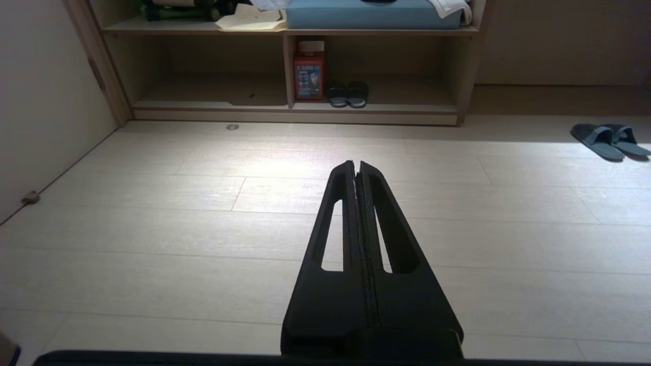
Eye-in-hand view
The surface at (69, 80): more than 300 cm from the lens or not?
no
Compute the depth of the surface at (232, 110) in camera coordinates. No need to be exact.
160 cm
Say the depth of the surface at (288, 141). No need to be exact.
149 cm
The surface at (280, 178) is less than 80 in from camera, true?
yes
